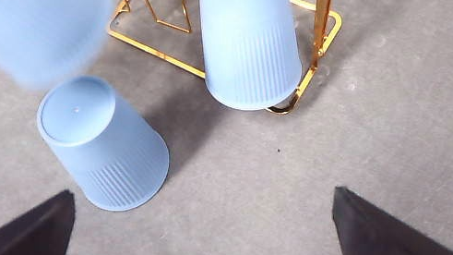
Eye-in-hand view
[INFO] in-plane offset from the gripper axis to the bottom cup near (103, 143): Left by 6.9 cm; down by 5.7 cm
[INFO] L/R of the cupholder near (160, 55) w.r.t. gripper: Left
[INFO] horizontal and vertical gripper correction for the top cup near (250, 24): Right by 3.1 cm; up by 2.0 cm
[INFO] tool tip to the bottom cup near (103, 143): 17.6 cm
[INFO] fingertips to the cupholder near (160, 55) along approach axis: 31.7 cm
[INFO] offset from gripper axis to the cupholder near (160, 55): Left by 4.6 cm; down by 4.0 cm
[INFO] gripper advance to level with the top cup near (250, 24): 17.3 cm
